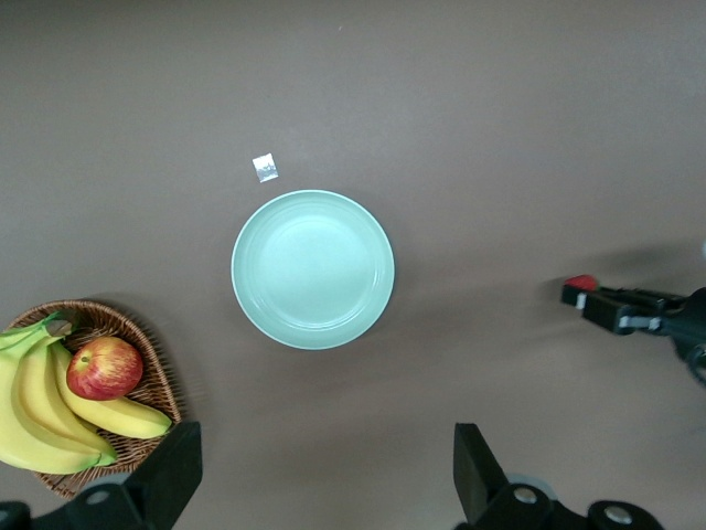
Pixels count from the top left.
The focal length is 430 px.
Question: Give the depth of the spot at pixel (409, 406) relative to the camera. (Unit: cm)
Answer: 57.9 cm or so.

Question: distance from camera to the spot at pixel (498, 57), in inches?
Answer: Depth: 20.2 in.

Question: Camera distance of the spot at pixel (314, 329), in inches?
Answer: 21.6 in.

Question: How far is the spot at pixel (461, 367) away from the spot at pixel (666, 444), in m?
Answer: The distance is about 0.321 m.

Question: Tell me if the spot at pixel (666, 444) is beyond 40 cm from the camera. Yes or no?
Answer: Yes

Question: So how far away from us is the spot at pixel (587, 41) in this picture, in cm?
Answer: 51.2 cm, roughly.

